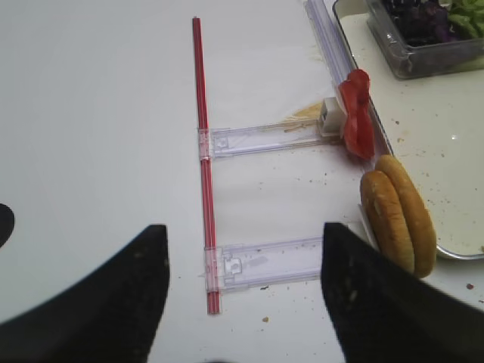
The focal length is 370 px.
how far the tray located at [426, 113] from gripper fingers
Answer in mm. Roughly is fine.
It's 360 millimetres.
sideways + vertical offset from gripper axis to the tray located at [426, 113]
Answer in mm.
The gripper should go 203 millimetres right and 28 millimetres down.
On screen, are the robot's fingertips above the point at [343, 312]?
Yes.
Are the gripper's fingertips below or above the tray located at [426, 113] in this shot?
In the shot, the gripper's fingertips are below the tray located at [426, 113].
